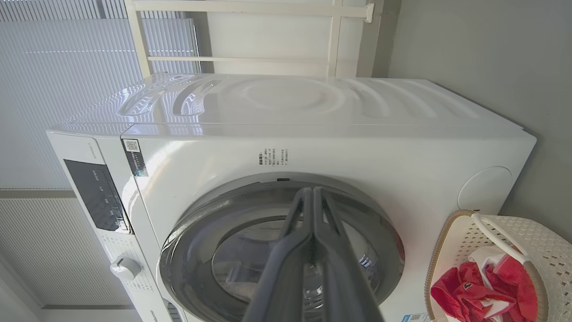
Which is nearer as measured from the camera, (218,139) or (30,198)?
(218,139)

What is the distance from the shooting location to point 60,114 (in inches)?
47.84

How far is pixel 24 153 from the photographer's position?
1308 millimetres

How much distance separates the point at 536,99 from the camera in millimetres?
394

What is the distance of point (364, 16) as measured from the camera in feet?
3.11

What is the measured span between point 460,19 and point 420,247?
545 mm

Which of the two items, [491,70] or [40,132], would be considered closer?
[491,70]

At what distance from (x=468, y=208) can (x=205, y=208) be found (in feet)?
1.51

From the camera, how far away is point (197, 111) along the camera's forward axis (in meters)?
0.48

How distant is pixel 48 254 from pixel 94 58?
133.2 centimetres

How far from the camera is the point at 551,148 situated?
0.37 metres

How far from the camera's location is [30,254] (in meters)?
1.65

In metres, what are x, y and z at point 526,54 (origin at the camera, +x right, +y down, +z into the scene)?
(0.427, -0.190, 0.410)

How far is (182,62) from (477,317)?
3.933ft

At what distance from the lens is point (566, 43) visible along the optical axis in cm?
33.6

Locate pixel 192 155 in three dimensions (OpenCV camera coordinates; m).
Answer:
(-0.139, -0.008, 0.397)

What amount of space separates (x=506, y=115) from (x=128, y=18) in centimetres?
128.0

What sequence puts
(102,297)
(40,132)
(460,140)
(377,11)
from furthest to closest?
(102,297) → (40,132) → (377,11) → (460,140)

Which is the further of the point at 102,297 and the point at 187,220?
the point at 102,297

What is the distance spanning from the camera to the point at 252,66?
107.9 cm

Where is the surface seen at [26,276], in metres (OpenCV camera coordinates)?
(-1.720, 0.769, 1.757)

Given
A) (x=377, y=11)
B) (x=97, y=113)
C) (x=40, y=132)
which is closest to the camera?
(x=97, y=113)

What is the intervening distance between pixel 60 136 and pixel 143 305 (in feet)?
1.40
